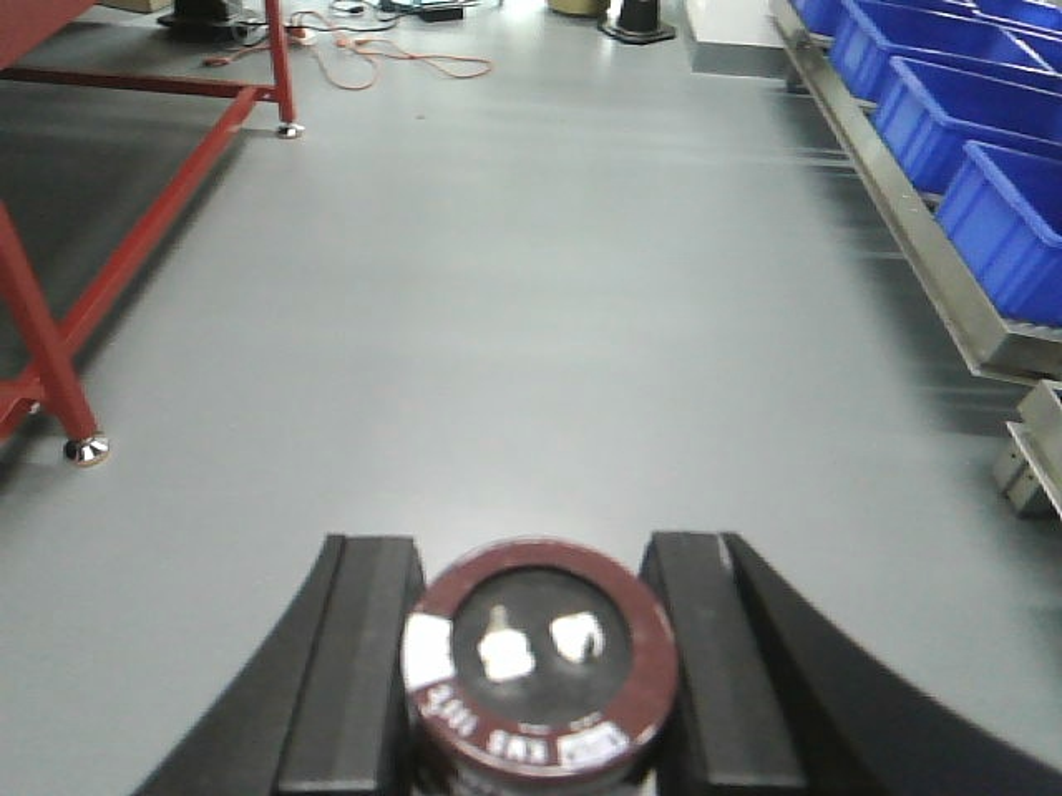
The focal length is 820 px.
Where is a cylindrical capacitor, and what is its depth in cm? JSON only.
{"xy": [540, 662], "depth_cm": 9.7}
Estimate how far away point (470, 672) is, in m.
0.095
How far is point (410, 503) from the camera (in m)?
1.461
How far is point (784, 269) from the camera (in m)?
2.179
